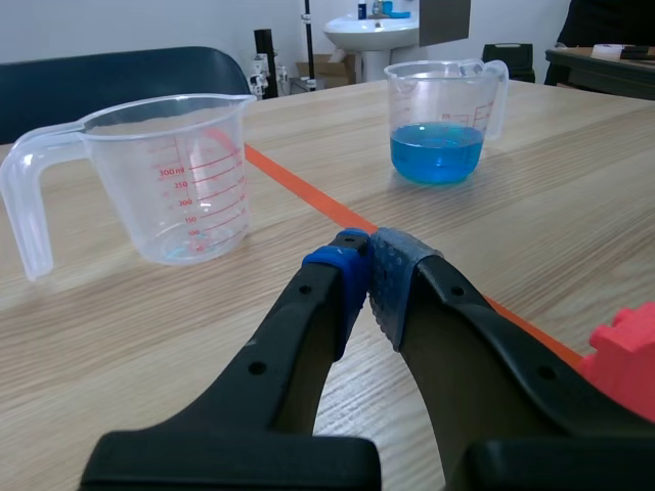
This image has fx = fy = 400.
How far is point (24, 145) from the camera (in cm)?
20.3
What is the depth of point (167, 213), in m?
0.220
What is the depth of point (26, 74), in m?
0.602
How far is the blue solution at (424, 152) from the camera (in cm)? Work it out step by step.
Physical size ≈ 7.4 cm
Endpoints: (391, 152), (480, 152)
Size in the image = 480 − 391 = 89 px
Distance = focal length × physical size / size in the image = 400 × 7.4 / 89 = 33.3 cm
